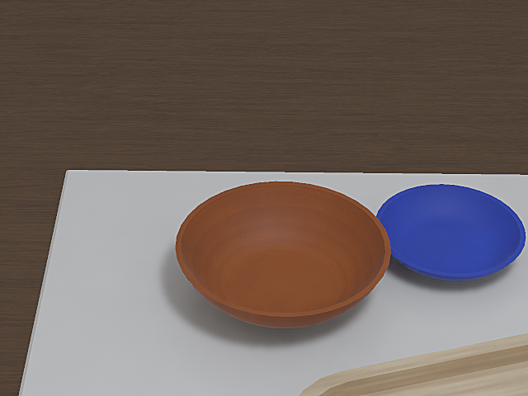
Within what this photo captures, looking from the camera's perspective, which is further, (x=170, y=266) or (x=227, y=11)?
(x=227, y=11)

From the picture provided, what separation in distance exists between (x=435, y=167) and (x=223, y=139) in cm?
32.3

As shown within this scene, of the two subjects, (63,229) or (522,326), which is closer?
(522,326)

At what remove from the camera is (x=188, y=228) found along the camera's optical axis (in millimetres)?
670

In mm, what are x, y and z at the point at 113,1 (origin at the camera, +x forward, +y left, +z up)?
(2261, 272, 356)

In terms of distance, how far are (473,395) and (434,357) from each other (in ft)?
0.09

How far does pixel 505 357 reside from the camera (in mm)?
624

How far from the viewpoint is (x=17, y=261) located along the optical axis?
5.472 feet

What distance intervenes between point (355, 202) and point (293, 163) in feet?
3.85

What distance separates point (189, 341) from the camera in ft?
2.11

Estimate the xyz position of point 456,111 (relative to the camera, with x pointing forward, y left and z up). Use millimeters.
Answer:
(1982, -305, 137)

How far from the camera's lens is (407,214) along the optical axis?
71.7cm

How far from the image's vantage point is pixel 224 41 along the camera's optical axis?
215.0 centimetres

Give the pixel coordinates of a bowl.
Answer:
[283,252]

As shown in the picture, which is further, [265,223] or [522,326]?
[265,223]

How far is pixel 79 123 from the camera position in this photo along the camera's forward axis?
1.94m

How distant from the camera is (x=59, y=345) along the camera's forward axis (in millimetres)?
638

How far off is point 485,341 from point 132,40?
5.239 ft
